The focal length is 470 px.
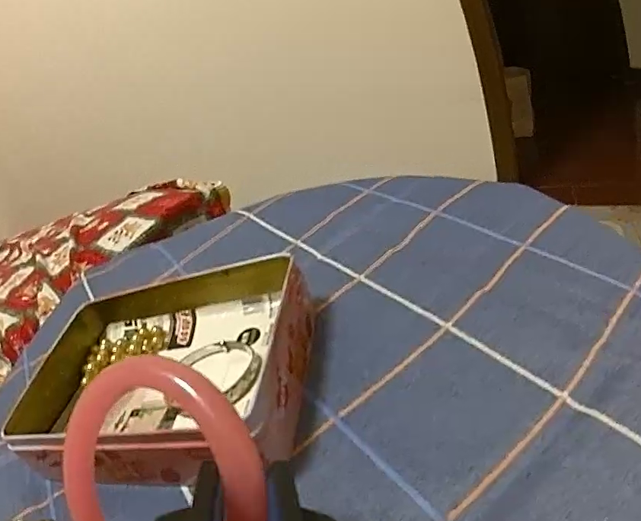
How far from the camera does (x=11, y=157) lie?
1826 millimetres

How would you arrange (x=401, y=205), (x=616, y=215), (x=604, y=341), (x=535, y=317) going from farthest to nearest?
(x=616, y=215)
(x=401, y=205)
(x=535, y=317)
(x=604, y=341)

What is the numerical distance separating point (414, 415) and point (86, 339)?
11.12 inches

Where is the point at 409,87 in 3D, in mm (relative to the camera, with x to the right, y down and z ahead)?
(283, -534, 1352)

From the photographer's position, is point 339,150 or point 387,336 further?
point 339,150

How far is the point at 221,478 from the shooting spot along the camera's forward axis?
100 millimetres

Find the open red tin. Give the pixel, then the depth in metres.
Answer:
(290,356), 0.264 metres

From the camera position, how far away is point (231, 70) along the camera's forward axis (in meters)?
1.435

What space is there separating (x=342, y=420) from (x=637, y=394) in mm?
164

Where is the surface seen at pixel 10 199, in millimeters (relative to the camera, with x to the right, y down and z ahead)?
(-1537, -384, 1989)

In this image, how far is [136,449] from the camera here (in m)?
0.218

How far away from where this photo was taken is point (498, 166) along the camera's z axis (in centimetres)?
143.1

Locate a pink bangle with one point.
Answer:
[100,417]

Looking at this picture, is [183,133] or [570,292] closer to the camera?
[570,292]

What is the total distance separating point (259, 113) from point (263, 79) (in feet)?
0.412

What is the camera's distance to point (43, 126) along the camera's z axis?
1.692m

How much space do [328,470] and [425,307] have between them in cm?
12.9

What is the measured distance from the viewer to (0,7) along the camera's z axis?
4.498ft

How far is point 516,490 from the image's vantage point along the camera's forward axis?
0.178m
